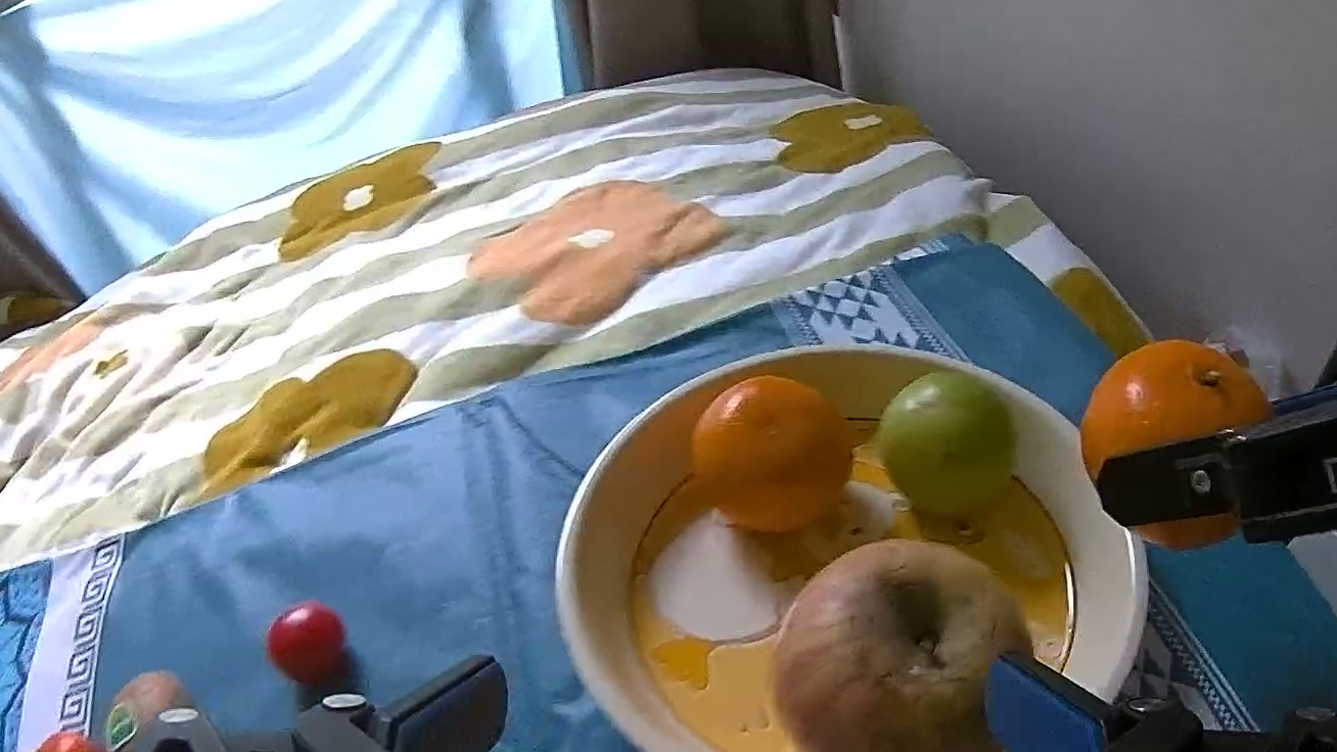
To reach the green apple at (942, 447), which way would the bowl at (642, 465) need to slide across the image, right or left?
Answer: right
Can you tell me if the russet apple at (891, 640) is right or left of the bowl at (642, 465) in this shot?
Answer: right
camera-relative depth of the bowl at (642, 465) versus the russet apple at (891, 640): closer or farther?
Answer: farther
Relative to the photo, should the bowl at (642, 465) be pushed down or up so it arrives at the russet apple at (891, 640)?
Answer: down
